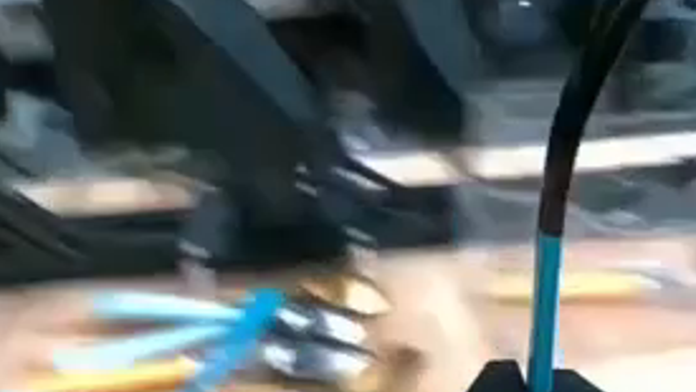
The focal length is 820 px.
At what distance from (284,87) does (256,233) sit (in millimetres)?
438

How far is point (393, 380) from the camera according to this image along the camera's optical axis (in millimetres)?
438

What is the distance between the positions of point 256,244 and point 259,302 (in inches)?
2.42

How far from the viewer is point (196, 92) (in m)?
0.147

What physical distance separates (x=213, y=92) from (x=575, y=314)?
1.231ft

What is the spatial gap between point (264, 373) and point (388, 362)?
67 millimetres

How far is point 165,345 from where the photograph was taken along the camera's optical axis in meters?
0.477

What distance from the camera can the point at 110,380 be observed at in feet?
1.496

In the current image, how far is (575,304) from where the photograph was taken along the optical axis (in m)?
0.482

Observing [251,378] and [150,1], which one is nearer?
[150,1]

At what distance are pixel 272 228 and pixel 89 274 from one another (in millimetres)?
120

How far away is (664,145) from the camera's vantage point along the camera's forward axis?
0.699 m

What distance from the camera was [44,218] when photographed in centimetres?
56.3

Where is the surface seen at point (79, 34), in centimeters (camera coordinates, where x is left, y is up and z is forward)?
(4.9, 3.0, 16.6)

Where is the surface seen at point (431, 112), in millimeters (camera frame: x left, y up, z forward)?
(-14, 13, 132)

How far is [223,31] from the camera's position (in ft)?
0.452

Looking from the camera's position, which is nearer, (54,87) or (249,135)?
(249,135)

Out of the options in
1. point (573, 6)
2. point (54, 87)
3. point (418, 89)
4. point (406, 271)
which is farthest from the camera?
point (406, 271)

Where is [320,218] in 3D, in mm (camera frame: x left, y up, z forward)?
(17, -16, 570)

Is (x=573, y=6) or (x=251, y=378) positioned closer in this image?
(x=573, y=6)

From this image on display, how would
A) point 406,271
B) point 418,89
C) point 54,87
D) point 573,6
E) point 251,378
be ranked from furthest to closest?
point 406,271
point 251,378
point 573,6
point 54,87
point 418,89

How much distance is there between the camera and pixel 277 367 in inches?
17.75

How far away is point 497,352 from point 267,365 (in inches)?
5.02
